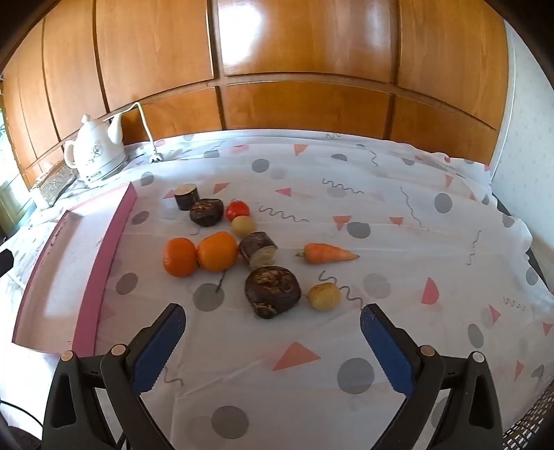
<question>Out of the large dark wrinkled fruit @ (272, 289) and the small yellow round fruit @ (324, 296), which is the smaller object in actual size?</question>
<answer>small yellow round fruit</answer>
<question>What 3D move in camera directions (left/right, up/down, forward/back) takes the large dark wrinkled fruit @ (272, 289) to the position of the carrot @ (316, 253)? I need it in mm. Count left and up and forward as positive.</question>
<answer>[-43, 27, 37]</answer>
